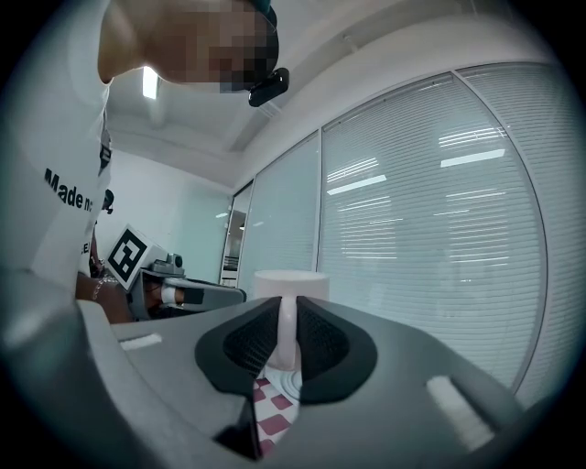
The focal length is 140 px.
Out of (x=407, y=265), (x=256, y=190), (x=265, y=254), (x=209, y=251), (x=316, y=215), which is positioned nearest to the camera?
(x=407, y=265)

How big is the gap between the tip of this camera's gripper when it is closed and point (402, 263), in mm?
667

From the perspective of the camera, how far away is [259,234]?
1563 mm

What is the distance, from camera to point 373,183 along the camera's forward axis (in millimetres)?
713

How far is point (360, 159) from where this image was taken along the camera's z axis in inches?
31.38

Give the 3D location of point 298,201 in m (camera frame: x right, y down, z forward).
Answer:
(0.042, -0.272, 1.178)

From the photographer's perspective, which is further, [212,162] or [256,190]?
[212,162]

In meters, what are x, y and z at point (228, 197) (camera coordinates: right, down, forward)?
(-1.389, -0.751, 2.761)

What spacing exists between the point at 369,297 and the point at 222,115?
135.55 inches

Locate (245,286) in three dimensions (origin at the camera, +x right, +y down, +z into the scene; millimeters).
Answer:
(-573, 654, 1564)

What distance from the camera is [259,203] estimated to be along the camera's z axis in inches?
68.09

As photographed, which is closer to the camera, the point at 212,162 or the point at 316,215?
the point at 316,215

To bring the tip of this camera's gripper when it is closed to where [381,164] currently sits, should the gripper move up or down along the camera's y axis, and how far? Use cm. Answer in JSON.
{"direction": "up", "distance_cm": 45.5}

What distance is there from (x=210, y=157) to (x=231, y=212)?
1374 mm

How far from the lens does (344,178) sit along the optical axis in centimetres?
86.5

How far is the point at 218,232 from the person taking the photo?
2590 millimetres

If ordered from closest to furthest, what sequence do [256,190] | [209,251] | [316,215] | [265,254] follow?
[316,215] < [265,254] < [256,190] < [209,251]

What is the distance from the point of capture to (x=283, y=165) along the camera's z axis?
4.947 feet

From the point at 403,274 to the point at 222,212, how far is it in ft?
9.757

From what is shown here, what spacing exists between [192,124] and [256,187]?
2.277 meters

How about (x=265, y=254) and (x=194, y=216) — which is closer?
(x=265, y=254)

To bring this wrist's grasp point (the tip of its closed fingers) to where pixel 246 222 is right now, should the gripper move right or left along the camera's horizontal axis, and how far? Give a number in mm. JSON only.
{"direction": "left", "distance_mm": 659}

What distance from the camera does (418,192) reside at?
0.519 metres

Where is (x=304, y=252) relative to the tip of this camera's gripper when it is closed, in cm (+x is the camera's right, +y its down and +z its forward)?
(8.9, 9.3, 89.2)

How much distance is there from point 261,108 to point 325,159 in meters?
1.917

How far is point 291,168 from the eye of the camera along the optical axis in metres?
1.365

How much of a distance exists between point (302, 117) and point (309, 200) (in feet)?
3.978
